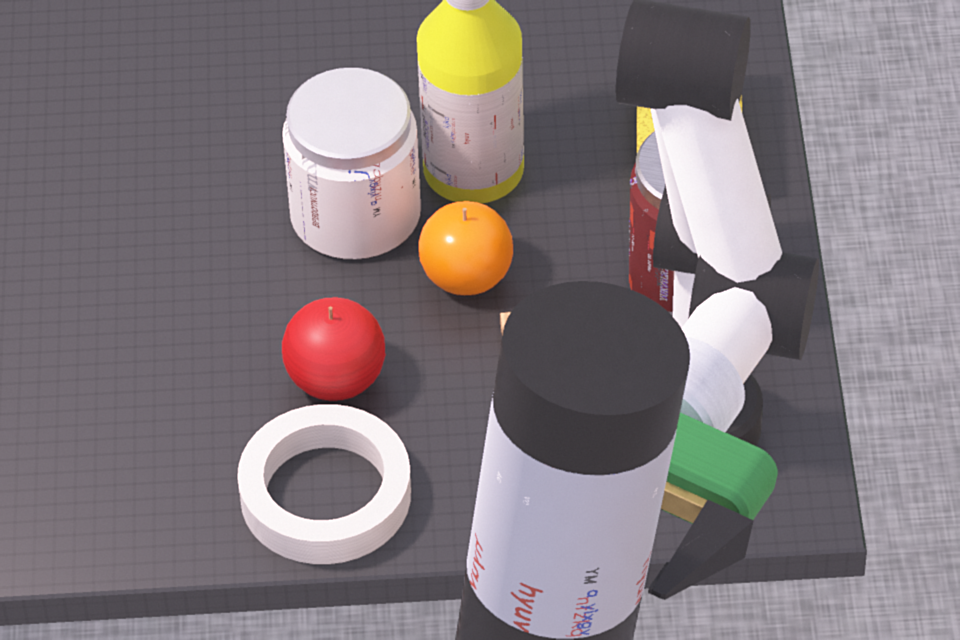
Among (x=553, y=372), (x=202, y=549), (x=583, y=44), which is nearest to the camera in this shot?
(x=553, y=372)

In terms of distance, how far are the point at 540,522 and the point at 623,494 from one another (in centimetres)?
4.3

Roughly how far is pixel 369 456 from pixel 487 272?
0.150 meters

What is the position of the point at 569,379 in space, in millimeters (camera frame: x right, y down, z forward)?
(41, 27, 1677)

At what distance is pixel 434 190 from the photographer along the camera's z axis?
8.104 ft

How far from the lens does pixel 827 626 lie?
3.352 m

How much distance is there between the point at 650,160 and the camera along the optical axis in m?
2.323

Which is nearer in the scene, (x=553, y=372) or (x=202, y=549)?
(x=553, y=372)

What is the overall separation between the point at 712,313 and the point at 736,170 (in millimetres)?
76

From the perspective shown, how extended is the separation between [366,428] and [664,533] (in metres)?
0.199

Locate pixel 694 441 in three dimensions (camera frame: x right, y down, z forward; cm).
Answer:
(10.8, 6.1, 185.2)

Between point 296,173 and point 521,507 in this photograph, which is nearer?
point 521,507

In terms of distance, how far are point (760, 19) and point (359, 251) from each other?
1.161 feet

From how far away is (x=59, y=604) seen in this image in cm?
226.9

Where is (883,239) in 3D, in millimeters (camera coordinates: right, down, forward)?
(402, -80, 3650)

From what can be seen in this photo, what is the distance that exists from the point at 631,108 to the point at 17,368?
0.462 metres

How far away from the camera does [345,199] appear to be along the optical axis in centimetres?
238.0

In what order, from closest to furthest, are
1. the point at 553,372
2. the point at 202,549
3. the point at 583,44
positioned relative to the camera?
the point at 553,372 → the point at 202,549 → the point at 583,44

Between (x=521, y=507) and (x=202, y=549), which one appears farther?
(x=202, y=549)

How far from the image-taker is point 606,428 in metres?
1.669

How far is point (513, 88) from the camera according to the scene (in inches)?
94.36

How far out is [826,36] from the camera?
3831mm

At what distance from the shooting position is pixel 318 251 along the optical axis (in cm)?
243.8
